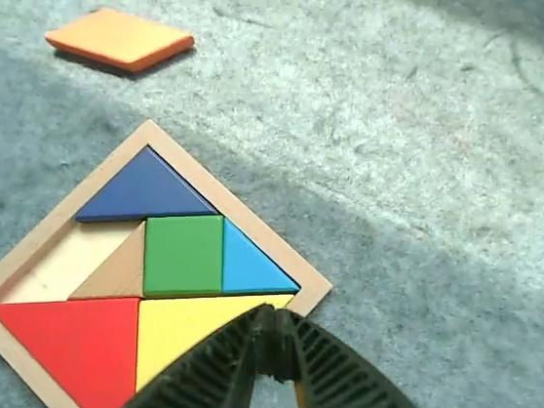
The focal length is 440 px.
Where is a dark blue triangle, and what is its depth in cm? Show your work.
Location: (145, 189)
Endpoints: (141, 151), (146, 217)
Size in pixels = √((146 − 141)² + (217 − 151)²) = 66 px
True size ≈ 3.2 cm
Distance = focal length × true size / size in pixels = 440 × 3.2 / 66 = 21.3 cm
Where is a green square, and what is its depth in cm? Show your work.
Location: (182, 244)
Endpoints: (183, 217), (183, 296)
Size in pixels = 296 − 217 = 79 px
True size ≈ 3.6 cm
Distance = focal length × true size / size in pixels = 440 × 3.6 / 79 = 20.1 cm
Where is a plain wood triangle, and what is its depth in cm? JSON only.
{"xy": [117, 278], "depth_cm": 19.8}
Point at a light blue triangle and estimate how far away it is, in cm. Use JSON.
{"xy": [250, 272], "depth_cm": 19.5}
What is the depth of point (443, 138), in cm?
21.4
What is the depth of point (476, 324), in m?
0.198
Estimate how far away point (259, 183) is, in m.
0.213
